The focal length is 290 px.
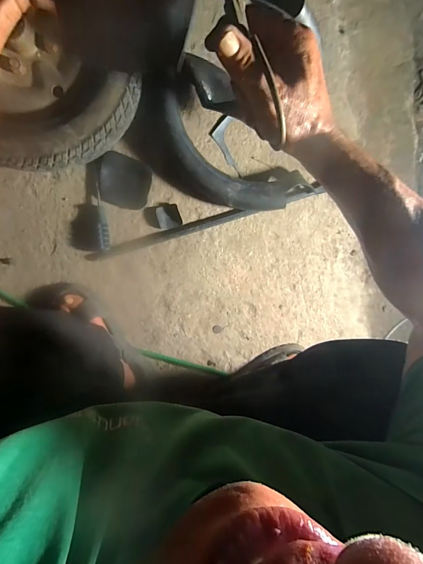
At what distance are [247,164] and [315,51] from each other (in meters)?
0.400

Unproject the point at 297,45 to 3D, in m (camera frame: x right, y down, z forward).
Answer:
(0.069, -0.191, 0.232)

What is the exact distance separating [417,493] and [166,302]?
53.4 cm

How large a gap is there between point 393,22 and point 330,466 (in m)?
0.870

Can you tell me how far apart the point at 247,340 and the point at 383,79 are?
2.159 ft

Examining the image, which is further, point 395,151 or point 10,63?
point 395,151

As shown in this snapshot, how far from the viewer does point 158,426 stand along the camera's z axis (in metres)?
0.280

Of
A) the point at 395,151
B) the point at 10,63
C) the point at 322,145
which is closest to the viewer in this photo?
the point at 322,145

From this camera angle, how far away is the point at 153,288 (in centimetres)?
64.7

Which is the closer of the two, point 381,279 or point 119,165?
point 381,279

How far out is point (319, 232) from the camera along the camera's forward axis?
0.662 meters

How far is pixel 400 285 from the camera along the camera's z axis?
305 mm

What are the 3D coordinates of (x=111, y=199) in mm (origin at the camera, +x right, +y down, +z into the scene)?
(-216, -179, 619)

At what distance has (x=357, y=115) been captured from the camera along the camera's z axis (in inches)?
25.22

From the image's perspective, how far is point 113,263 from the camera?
25.09 inches

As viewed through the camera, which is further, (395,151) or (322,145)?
(395,151)

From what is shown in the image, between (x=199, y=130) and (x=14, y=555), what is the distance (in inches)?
26.03

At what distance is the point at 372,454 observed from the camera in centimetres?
23.1

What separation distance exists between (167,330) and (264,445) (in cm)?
42.8

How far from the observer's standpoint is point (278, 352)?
26.37 inches

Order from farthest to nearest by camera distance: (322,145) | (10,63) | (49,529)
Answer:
(10,63) → (322,145) → (49,529)

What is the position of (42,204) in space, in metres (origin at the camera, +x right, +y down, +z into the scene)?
(-0.360, -0.164, 0.612)

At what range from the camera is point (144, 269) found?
2.094ft
